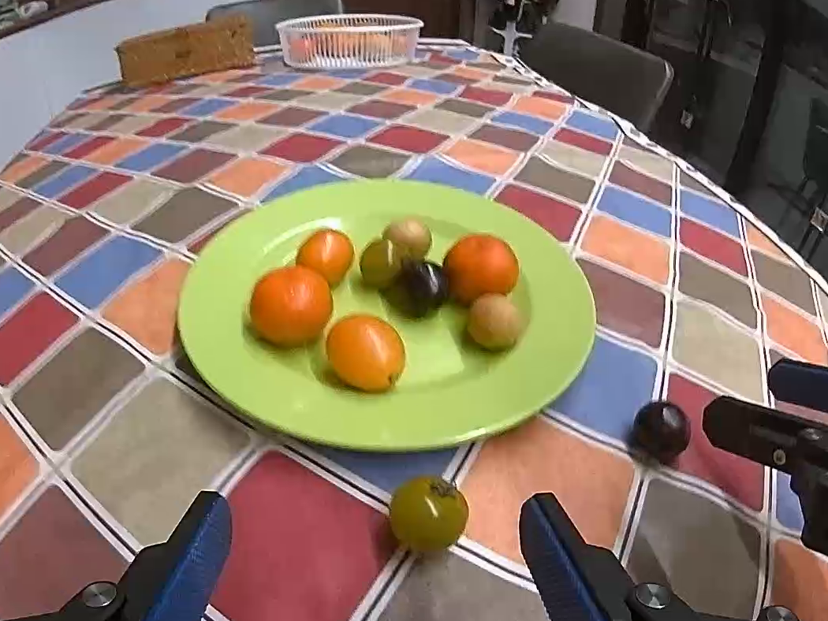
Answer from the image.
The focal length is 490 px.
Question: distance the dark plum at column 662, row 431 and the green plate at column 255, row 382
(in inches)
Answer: 7.0 in.

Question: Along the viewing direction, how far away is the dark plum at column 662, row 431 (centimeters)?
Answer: 18.3 cm.

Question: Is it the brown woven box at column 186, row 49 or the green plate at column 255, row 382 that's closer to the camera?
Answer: The green plate.

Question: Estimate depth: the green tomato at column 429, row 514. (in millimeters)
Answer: 155 mm.

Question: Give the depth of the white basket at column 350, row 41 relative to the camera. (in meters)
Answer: 0.660 m.

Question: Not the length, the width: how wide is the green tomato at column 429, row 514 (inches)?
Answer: 1.1 in.

